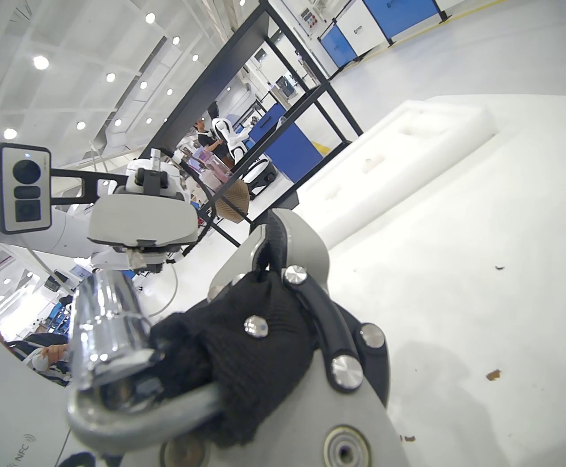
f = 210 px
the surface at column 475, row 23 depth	1882 mm.
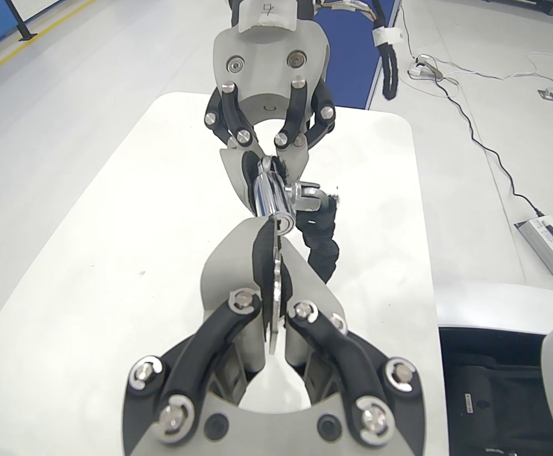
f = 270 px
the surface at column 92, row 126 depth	1615 mm.
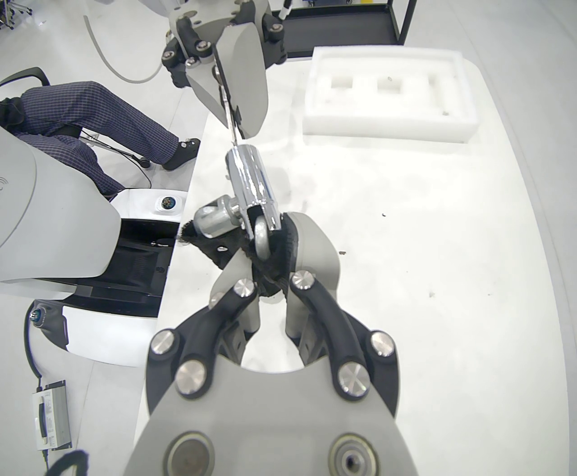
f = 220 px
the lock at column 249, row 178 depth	108 mm.
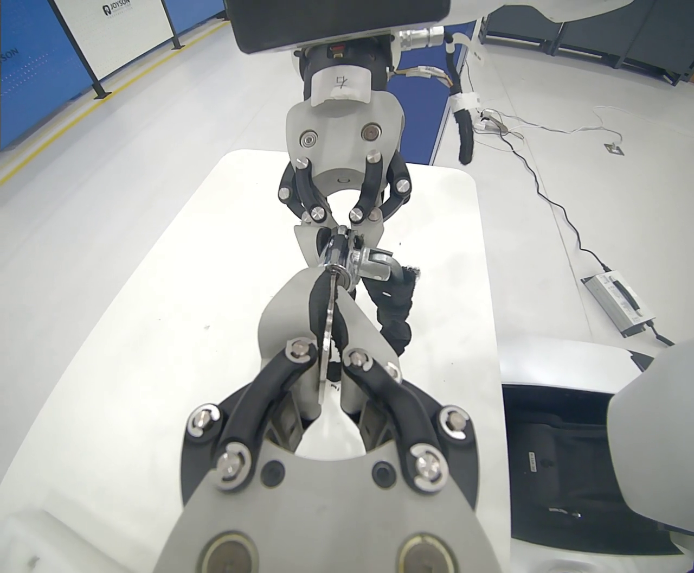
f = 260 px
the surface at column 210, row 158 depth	1749 mm.
